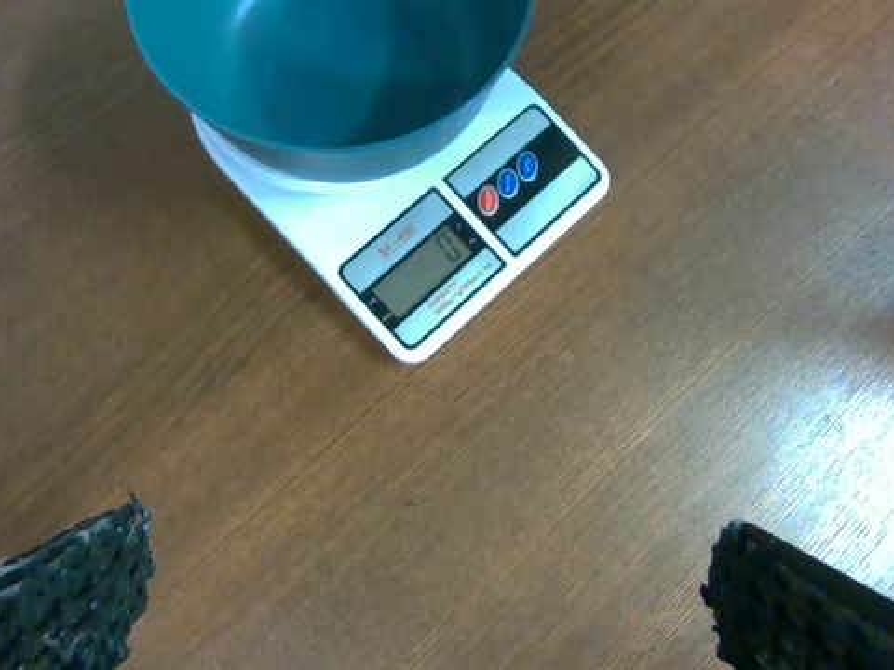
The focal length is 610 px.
* **sideways move to the white scale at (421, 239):** 0.9 centimeters to the left.
